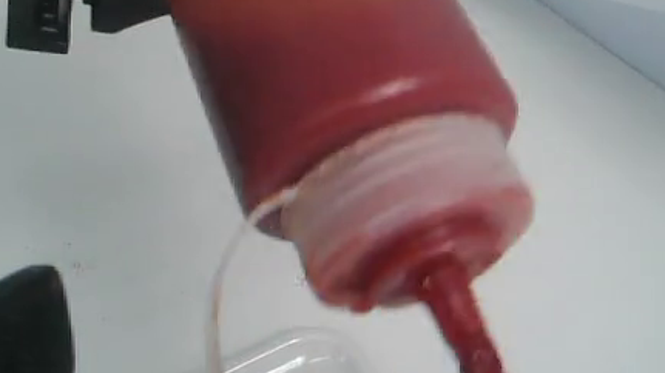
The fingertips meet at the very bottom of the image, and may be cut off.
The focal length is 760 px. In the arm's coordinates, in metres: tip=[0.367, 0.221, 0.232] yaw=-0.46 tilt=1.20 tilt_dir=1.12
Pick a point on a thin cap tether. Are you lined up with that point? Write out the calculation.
Thin cap tether: pixel (213, 332)
Going straight down, the gripper lands: below the image
Error right in the image ≈ -0.087 m
Error up in the image ≈ 0.190 m
Image right, in the arm's axes = (cos(yaw), sin(yaw)) = (cos(-0.46), sin(-0.46)) = (0.896, -0.444)
Image up, in the arm's axes = (-sin(yaw), cos(yaw)) = (0.444, 0.896)
Move = error right * image right + error up * image up = -0.087 * (0.896, -0.444) + 0.190 * (0.444, 0.896) = (0.006, 0.209) m
New position = tip + move = (0.367, 0.221) + (0.006, 0.209) = (0.373, 0.430) m
Length of the move = sqrt(0.006^2 + 0.209^2) = 0.209 m
Lined up (within 0.02 m)? 0.209 >= 0.02, so no
